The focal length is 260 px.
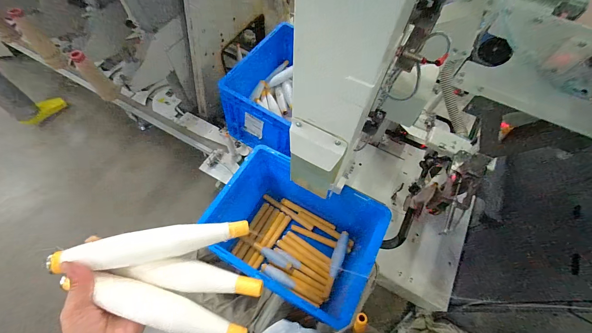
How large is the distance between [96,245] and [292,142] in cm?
27.1

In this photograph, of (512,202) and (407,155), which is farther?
(407,155)

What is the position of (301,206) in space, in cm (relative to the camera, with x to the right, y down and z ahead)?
(1.8, 13.8, 91.4)

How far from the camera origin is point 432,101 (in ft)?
5.28

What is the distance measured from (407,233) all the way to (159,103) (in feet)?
4.99

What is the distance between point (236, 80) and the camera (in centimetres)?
87.5

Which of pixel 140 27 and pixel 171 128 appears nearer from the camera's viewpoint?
pixel 140 27

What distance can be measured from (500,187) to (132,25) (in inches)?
67.65

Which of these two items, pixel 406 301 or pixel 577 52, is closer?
pixel 577 52

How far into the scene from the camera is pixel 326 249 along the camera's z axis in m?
0.86

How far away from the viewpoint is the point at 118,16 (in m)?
1.18

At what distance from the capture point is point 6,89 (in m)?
1.50

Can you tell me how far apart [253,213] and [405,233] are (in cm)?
78.8

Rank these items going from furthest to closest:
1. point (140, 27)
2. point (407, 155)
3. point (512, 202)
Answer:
point (407, 155)
point (140, 27)
point (512, 202)

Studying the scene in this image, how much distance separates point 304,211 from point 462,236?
853mm

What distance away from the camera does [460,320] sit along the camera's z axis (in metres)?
1.16

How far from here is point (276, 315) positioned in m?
0.92

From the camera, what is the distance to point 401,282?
1.23 metres

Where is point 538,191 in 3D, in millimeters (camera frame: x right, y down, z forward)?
(785, 83, 853)

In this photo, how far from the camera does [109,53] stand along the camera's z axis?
128.0 cm

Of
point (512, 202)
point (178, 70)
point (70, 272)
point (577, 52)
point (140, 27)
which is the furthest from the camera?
point (178, 70)

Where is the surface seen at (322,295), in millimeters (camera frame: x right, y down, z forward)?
(76, 374, 765)

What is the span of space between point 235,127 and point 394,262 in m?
0.96
